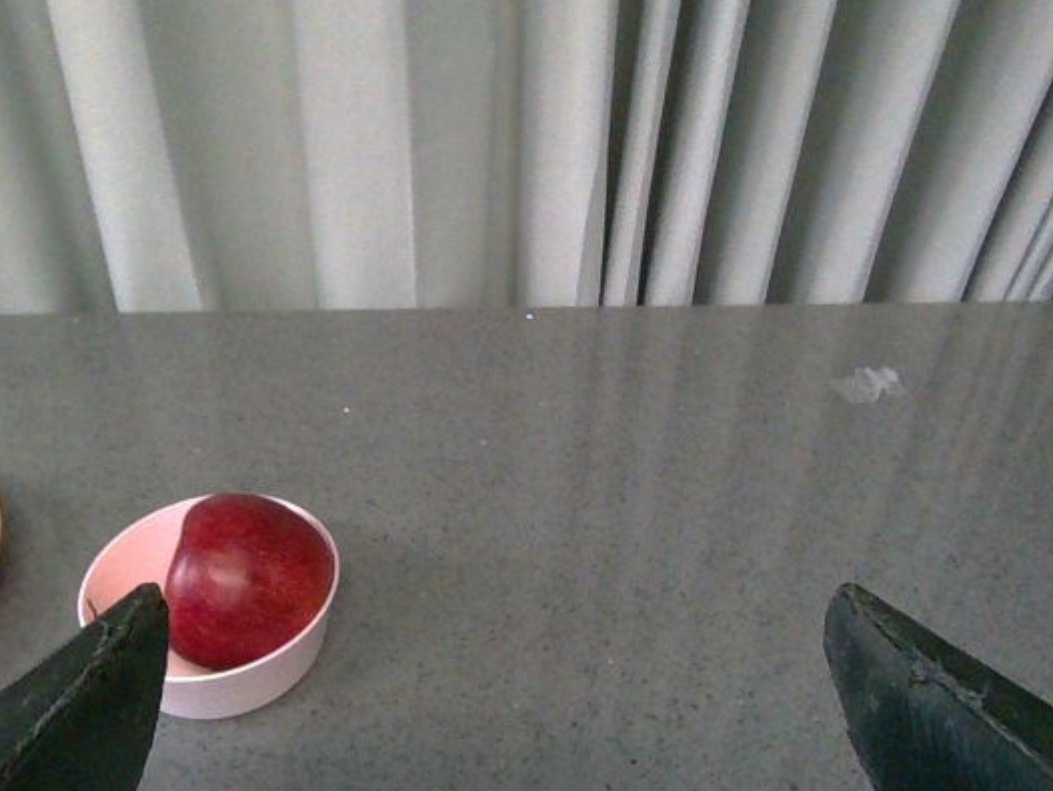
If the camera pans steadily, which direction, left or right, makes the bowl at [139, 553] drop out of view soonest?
right

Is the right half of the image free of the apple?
yes

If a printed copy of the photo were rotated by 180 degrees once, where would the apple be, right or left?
right

